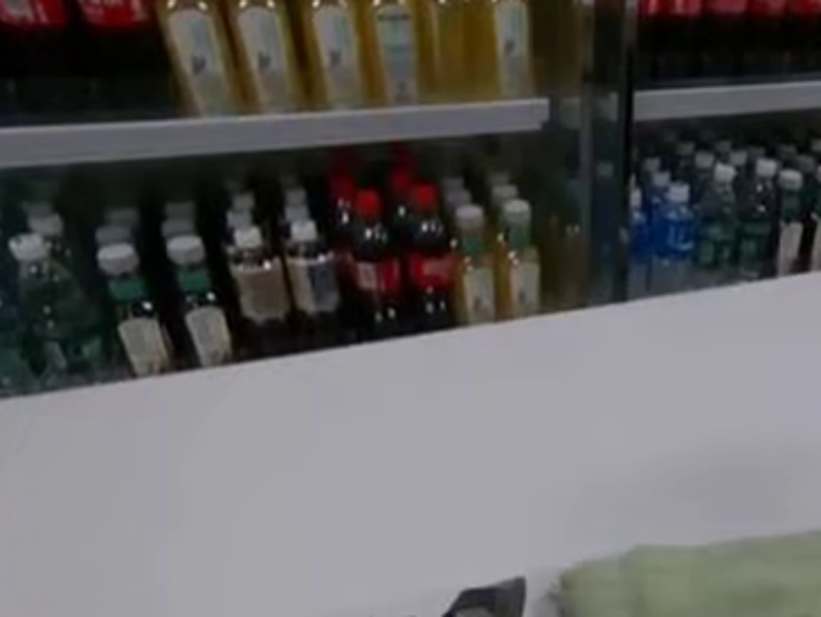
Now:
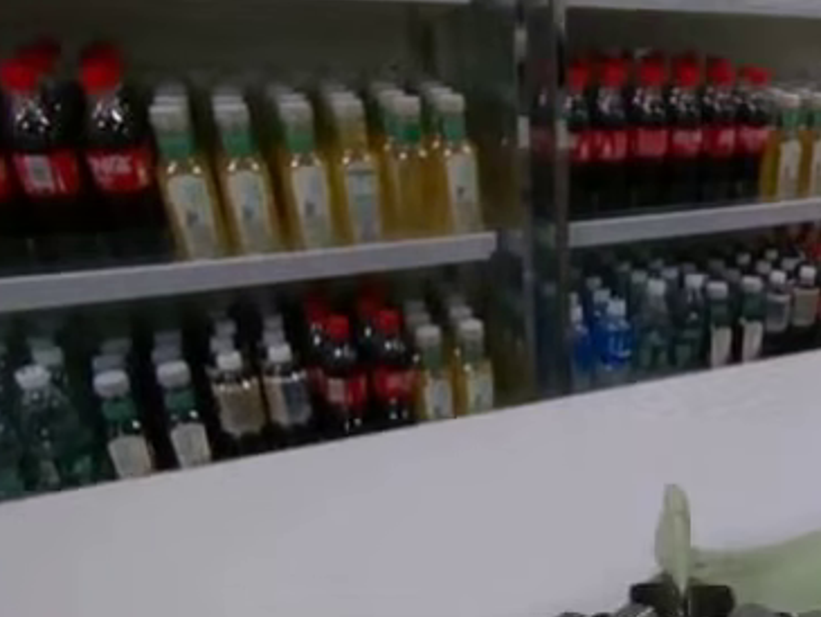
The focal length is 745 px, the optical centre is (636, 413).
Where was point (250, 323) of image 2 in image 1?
[270, 195]
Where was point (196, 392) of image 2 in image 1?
[212, 272]
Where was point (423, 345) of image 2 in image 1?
[463, 228]
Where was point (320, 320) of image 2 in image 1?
[348, 195]
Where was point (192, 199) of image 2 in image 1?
[198, 40]
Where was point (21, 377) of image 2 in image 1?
[16, 247]
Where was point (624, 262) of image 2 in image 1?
[687, 141]
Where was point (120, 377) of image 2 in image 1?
[127, 251]
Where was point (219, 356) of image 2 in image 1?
[236, 232]
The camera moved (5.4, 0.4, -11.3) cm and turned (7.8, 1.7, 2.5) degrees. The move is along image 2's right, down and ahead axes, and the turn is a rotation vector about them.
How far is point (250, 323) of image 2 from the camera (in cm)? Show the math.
Same point in image 1: (270, 195)
Lens distortion: small
With the camera's turn undone = (270, 195) rotated by (-7.8, -1.7, -2.5) degrees = (246, 315)
Disparity in y = 315 - 323 = -8 px, too small to triangulate
Depth by eye ≈ 117.2 cm
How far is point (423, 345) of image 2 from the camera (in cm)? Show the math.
Same point in image 1: (463, 228)
Lens distortion: small
With the camera's turn undone = (463, 228) rotated by (-7.8, -1.7, -2.5) degrees = (438, 340)
Disparity in x = 438 - 423 = 15 px
Pixels from centre = 438 - 636 = -198 px
Depth = (focal length · move right - pixels from centre · move ahead) / disparity = (745 · 5.4 - (-198) · (-11.3)) / 15 = (4023 - 2237.4) / 15 = 1785.6 / 15 = 119.0 cm
